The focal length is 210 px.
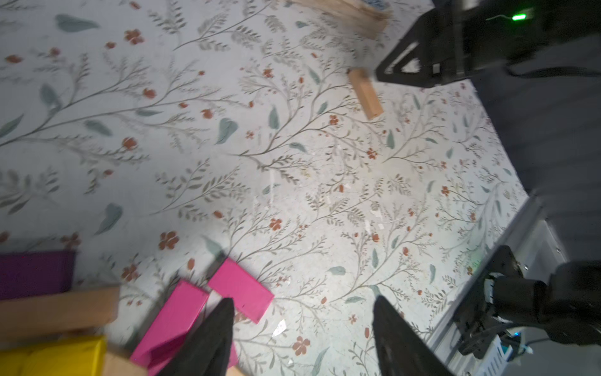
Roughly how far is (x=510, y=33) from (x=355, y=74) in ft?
0.568

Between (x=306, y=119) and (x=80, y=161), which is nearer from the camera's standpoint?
(x=80, y=161)

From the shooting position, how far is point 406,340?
0.069 meters

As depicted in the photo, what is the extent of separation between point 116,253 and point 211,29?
24.6cm

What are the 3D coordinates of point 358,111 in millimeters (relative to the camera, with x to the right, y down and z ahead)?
(88, -109, 325)

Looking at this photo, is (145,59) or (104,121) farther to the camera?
(145,59)

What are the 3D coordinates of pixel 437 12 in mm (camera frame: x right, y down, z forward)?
(130, -156, 201)

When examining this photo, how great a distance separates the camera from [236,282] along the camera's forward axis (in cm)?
20.2

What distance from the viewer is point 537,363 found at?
0.377 meters

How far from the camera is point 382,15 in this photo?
1.109 ft

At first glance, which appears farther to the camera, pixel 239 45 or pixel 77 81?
pixel 239 45

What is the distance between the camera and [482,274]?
0.363 meters

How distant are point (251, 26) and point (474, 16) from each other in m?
0.244

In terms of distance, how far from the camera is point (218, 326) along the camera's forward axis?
0.260ft

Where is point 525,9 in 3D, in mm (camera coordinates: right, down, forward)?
(180, -133, 169)

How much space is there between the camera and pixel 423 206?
341mm

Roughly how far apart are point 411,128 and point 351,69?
5.46 inches

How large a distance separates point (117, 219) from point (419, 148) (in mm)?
413

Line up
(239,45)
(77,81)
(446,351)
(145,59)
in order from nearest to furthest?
(77,81), (145,59), (239,45), (446,351)

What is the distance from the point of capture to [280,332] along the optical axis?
22.2 cm

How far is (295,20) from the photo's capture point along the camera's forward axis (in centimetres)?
31.0

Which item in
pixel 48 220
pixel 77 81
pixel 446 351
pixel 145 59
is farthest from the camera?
pixel 446 351

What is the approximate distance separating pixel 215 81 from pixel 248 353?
0.270 meters
